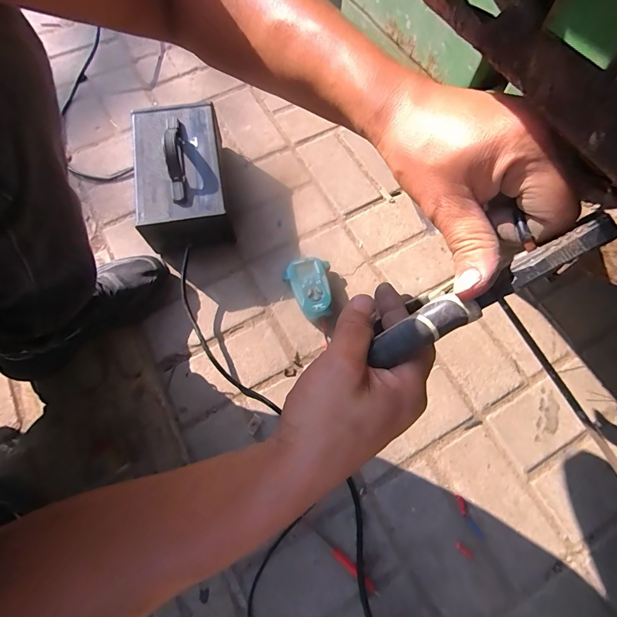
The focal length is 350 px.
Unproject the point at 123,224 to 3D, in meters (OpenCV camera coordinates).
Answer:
(-0.341, -0.155, 0.642)

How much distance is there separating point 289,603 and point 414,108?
55.1cm

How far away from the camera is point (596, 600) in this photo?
1.449 ft

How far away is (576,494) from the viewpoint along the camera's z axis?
486 millimetres

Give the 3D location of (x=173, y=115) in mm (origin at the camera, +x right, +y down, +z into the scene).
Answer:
(-229, -329, 594)

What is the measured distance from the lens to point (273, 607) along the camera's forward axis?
0.440m

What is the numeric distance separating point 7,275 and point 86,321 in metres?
0.159

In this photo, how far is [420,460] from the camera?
0.498 meters

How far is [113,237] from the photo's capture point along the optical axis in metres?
0.633

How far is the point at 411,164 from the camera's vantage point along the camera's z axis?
0.189 metres

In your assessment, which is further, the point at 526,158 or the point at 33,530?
the point at 33,530

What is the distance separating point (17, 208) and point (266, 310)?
36.4cm

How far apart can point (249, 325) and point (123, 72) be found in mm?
677

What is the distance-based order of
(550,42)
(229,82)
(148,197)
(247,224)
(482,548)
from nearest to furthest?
1. (550,42)
2. (482,548)
3. (148,197)
4. (247,224)
5. (229,82)

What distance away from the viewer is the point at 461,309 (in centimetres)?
18.2

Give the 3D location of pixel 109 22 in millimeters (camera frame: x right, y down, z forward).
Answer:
(-142, -204, 248)

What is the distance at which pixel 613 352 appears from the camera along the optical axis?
57.0 cm

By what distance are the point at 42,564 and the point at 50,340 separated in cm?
31.3

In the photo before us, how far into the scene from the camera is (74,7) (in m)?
0.229

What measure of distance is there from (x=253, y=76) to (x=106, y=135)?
0.598m

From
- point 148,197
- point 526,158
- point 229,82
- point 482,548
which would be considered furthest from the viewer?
point 229,82

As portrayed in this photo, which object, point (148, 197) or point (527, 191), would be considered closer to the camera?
point (527, 191)

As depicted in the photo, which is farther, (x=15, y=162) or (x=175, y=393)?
(x=175, y=393)
